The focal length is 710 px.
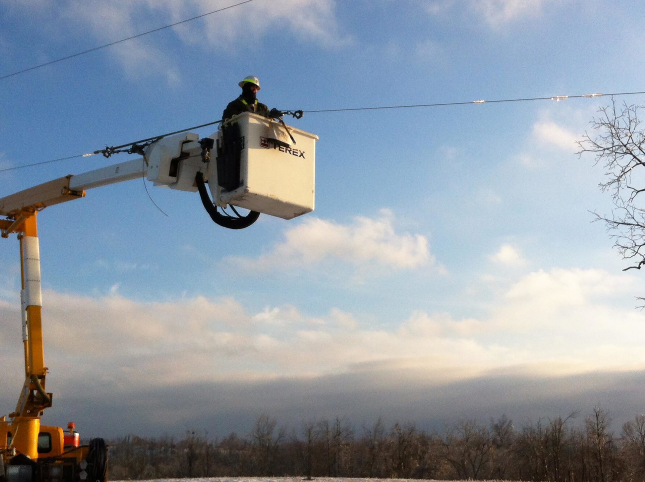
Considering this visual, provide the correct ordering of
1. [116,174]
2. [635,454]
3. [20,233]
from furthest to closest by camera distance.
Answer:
[635,454]
[20,233]
[116,174]

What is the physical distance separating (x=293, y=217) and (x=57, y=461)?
24.3 ft

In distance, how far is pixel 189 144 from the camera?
364 inches

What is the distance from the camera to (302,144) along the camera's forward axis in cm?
790

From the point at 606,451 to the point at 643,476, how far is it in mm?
5711

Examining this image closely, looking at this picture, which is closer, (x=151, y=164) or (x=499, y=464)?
(x=151, y=164)

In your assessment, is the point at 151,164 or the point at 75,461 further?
the point at 75,461

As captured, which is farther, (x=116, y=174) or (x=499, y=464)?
(x=499, y=464)

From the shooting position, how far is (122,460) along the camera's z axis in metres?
73.4

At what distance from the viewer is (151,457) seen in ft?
252

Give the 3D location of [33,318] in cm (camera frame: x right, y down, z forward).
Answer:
(-535, 142, 1317)

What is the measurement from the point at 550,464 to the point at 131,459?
42376 millimetres

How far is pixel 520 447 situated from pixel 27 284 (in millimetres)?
68912

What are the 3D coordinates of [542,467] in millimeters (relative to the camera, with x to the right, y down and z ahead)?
(21308, 21908, 69562)

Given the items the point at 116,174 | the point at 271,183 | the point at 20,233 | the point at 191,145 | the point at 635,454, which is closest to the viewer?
the point at 271,183

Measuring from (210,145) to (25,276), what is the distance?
22.0 feet

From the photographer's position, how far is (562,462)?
230ft

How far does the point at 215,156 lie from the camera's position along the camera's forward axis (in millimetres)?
8537

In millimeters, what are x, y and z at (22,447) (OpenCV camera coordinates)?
(-5334, 3657, 12734)

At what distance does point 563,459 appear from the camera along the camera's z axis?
70.3 meters

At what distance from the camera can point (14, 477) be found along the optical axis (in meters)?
12.1

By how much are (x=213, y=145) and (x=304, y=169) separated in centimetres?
145

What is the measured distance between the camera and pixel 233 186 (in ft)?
24.8
